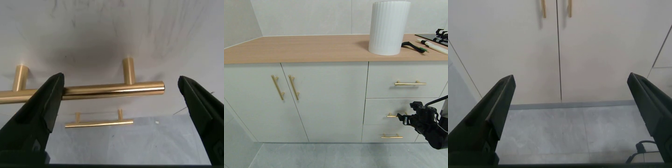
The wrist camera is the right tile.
Which is closer: the spot at pixel (554, 135), the spot at pixel (658, 29)?
(1) the spot at pixel (658, 29)
(2) the spot at pixel (554, 135)
(1)
What depth does the camera see the spot at pixel (596, 61) at?
(1) 64.7 cm
(2) 99.8 cm
(1)
Distance between the spot at pixel (554, 135) and the cupboard doors at (599, 46) please
(1) 26.8 cm
(2) 51.7 cm
(2)
Which one is closer to the lens, the spot at pixel (600, 111) or the cupboard doors at (599, 46), in this image?
(1) the cupboard doors at (599, 46)
(2) the spot at pixel (600, 111)
(1)
Please estimate how far the spot at pixel (600, 111) lies from the spot at pixel (615, 126).
(1) 7.6 cm
(2) 12.3 cm
(2)
